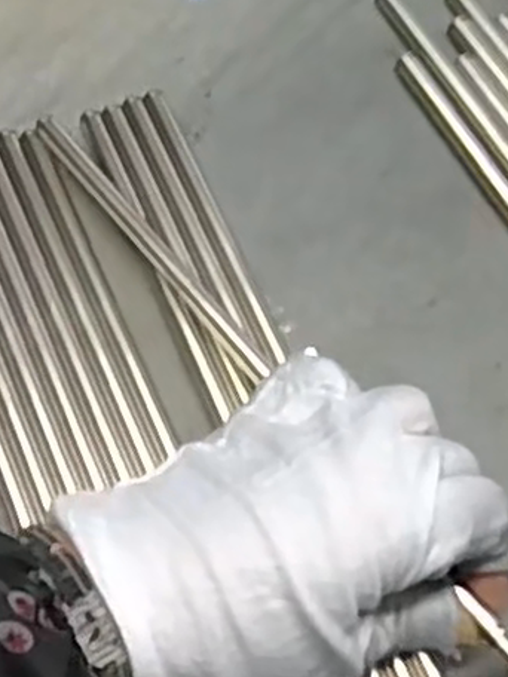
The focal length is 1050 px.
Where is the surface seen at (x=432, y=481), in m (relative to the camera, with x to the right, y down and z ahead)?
(0.046, 0.037, 0.270)

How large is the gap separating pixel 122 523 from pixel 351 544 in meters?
0.056

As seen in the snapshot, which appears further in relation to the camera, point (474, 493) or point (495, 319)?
point (495, 319)

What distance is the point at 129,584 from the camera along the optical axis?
243mm

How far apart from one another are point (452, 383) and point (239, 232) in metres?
0.086

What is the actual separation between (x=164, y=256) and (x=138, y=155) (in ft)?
0.133

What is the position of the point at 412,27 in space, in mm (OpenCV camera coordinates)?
(59, -116, 397)

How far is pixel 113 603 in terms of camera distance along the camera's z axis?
0.239 meters

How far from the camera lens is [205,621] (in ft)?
0.798

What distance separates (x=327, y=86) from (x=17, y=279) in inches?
5.32

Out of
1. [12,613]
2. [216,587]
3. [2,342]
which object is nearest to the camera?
[12,613]

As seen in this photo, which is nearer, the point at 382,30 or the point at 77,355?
the point at 77,355

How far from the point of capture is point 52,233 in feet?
1.135

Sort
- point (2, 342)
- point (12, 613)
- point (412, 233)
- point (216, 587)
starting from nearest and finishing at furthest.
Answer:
point (12, 613) → point (216, 587) → point (2, 342) → point (412, 233)

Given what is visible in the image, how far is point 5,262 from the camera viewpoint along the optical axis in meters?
0.339

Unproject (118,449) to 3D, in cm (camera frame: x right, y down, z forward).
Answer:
(-4.1, 3.3, 31.3)

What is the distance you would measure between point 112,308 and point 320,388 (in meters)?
0.080

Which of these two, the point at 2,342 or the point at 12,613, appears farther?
the point at 2,342

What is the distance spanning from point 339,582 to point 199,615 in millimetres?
34

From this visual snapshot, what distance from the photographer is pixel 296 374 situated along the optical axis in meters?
0.301

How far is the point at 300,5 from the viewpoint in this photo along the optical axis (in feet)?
1.307

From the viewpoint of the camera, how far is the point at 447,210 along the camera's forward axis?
1.196ft

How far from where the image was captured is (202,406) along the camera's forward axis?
1.067ft
